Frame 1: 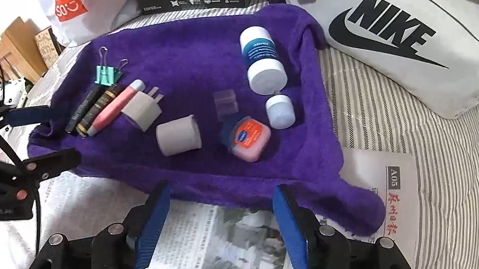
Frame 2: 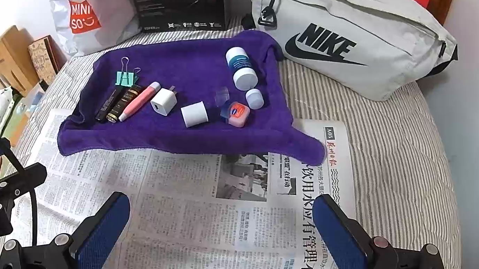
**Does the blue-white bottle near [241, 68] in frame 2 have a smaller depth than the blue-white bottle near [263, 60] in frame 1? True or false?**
false

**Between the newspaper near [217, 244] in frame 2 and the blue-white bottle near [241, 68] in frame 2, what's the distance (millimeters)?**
244 mm

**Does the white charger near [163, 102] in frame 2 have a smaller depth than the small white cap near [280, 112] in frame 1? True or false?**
false

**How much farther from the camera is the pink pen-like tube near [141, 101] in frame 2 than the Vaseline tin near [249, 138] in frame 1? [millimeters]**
159 mm

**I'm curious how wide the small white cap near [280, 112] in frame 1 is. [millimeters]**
23 mm

